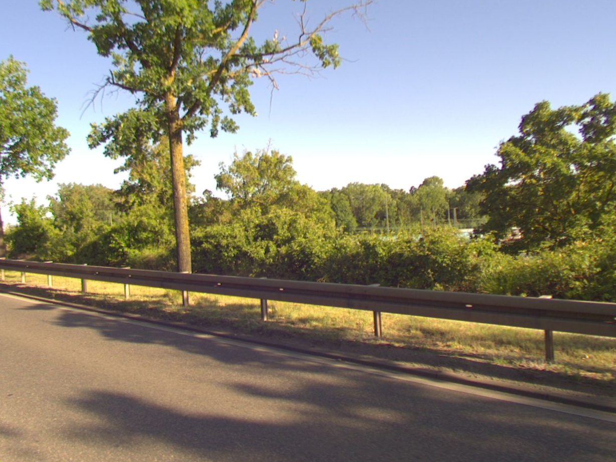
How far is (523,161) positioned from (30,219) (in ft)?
80.1

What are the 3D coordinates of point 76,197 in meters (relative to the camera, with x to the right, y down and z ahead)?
(-15.74, -2.24, 32.80)

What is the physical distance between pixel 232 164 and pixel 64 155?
7355 millimetres

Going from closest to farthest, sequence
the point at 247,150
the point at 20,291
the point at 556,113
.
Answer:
the point at 20,291, the point at 556,113, the point at 247,150

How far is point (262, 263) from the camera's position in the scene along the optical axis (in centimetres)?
1292

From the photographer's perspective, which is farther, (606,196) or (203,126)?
(606,196)

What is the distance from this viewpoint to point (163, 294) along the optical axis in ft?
35.4

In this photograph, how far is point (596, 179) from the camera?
1460 centimetres

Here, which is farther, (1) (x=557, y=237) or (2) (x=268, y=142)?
(2) (x=268, y=142)

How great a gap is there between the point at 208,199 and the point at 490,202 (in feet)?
37.5

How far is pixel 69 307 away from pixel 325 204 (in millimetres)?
9622

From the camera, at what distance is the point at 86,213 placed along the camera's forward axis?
33674 mm

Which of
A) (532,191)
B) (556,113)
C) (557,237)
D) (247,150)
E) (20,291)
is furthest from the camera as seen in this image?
(247,150)

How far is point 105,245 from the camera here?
1881 centimetres

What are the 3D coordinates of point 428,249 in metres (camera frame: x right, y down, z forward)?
(2.37, 0.36, 10.19)

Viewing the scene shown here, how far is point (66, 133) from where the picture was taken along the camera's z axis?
2043 centimetres

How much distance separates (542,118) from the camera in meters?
14.9

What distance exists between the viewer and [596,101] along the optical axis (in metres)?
14.9

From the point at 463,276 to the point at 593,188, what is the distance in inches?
312

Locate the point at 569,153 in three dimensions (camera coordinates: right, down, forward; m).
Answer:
(6.86, -1.99, 13.90)

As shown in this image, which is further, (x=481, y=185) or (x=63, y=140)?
(x=63, y=140)

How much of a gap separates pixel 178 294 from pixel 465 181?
10.1m

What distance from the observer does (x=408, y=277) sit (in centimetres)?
1034
